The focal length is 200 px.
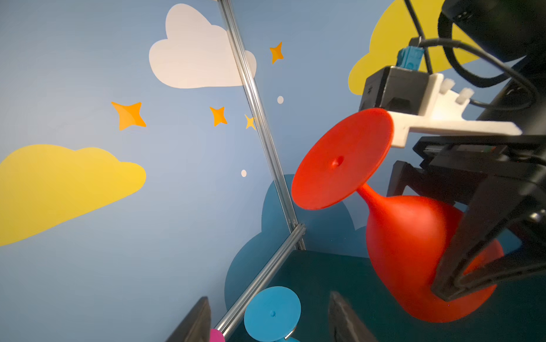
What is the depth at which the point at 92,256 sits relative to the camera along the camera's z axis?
1.157ft

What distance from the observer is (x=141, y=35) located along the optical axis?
0.487 meters

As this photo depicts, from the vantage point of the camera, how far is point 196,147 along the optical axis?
56.0cm

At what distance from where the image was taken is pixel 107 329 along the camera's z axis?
35.0 centimetres

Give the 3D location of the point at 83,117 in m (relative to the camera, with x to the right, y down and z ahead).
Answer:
(-0.361, -0.093, 0.379)

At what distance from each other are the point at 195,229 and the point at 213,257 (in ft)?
0.320

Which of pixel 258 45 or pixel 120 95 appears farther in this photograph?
pixel 258 45

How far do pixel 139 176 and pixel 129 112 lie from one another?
0.430 ft

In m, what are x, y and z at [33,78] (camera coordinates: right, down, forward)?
(-0.400, -0.144, 0.337)

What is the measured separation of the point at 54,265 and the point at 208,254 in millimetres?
302

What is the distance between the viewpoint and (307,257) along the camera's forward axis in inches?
31.01

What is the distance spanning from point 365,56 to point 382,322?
2.103ft

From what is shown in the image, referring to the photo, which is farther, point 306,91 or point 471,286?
point 306,91

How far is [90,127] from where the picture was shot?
1.259 feet

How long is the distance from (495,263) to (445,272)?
0.099 feet

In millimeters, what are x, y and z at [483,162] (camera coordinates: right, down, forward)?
(137, -5, 135)

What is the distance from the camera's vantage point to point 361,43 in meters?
0.559

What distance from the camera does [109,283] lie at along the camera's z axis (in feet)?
1.196

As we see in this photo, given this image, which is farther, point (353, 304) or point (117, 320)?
point (353, 304)

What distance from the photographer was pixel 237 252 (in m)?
0.624

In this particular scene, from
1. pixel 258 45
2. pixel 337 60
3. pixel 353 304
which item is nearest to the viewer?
pixel 353 304

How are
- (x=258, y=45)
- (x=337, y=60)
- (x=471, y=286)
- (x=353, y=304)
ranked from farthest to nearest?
(x=258, y=45)
(x=337, y=60)
(x=353, y=304)
(x=471, y=286)

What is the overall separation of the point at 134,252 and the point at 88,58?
371mm
